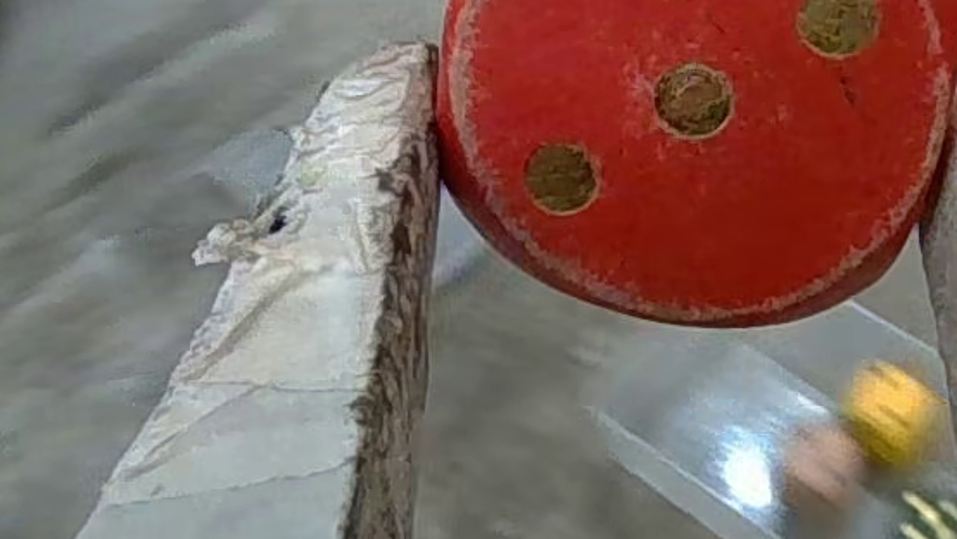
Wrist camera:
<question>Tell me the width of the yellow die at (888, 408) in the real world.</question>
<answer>6.3 centimetres.</answer>
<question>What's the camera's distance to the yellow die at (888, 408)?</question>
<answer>73.3 centimetres.</answer>
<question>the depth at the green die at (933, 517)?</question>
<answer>68.4 centimetres.</answer>
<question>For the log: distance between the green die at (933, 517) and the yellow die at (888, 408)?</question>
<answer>7.6 centimetres.</answer>
